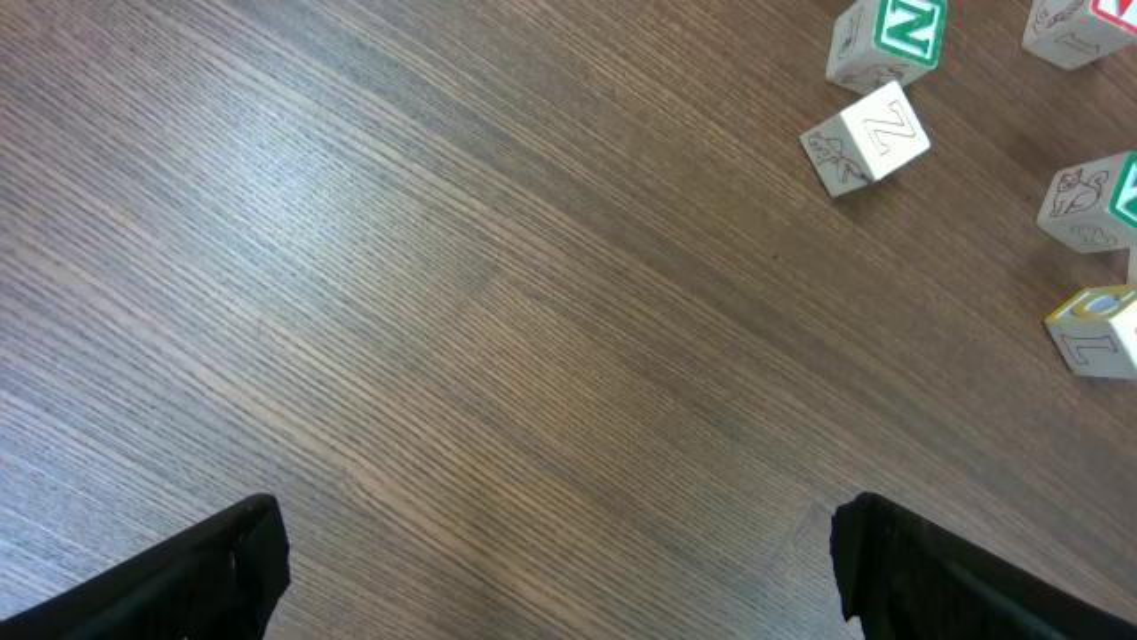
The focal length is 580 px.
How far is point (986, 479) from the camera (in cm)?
26.2
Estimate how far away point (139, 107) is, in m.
0.21
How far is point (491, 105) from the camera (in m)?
0.23
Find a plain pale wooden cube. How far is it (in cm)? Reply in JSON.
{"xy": [871, 139], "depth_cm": 22.4}
